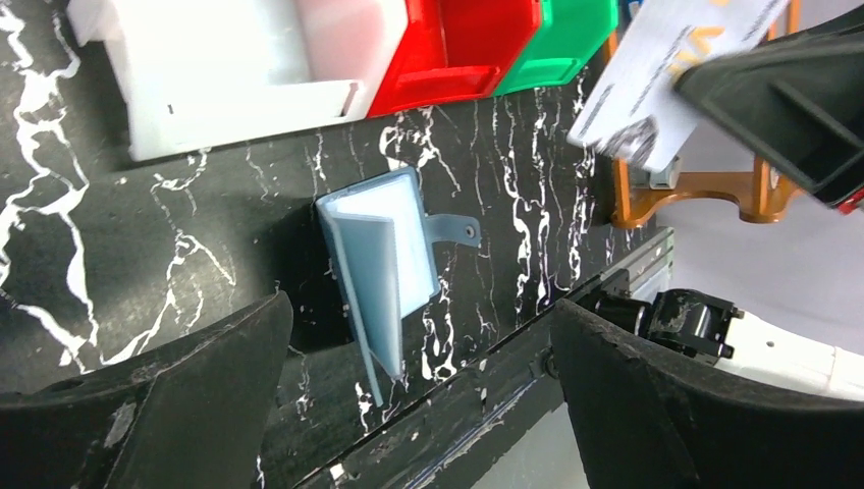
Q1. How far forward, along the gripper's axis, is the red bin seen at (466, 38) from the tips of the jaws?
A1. 23.8 cm.

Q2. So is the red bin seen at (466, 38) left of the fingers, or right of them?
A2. Right.

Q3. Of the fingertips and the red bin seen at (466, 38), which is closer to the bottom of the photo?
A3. The fingertips.

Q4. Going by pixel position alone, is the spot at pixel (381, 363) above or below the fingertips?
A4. Below.

